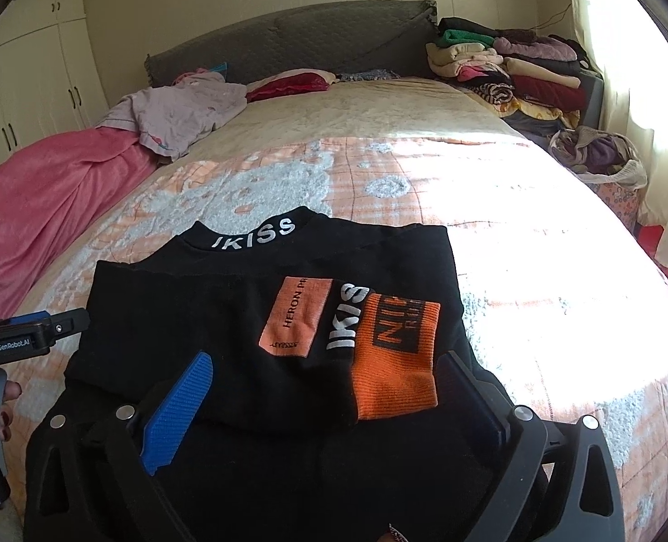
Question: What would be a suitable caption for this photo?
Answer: A folded black top on a bed in a sunlit bedroom.

Question: Which is further into the scene, point column 111, row 313 or point column 359, row 121?
Answer: Comparing how far point column 111, row 313 and point column 359, row 121 are from the camera, the farther is point column 359, row 121.

Question: Depth estimate for the grey headboard at column 304, row 38, please. In meters, please. A rough figure will do.
Answer: The grey headboard at column 304, row 38 lies at roughly 1.35 metres from the camera.

Question: Can you tell if point column 204, row 251 is closer to the camera than point column 353, row 191? (yes/no)
Answer: yes

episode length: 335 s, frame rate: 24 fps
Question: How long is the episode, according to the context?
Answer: The episode is 335 seconds long.

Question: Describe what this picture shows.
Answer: A black garment with orange patches and white lettering lies folded on a bed, with gripper parts in the foreground and piles of clothes in the background.

Question: Quick one: depth of point column 171, row 366 in meters? A rough figure will do.
Answer: The camera is separated from point column 171, row 366 by 0.17 metres.

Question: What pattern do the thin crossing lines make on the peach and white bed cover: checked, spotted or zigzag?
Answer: Checked

